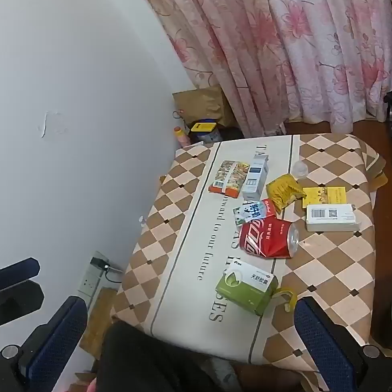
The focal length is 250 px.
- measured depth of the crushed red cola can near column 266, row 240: 17 inches
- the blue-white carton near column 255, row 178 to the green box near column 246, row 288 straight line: 11 inches
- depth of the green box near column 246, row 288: 15 inches
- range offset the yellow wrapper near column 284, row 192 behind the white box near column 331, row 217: 3 inches
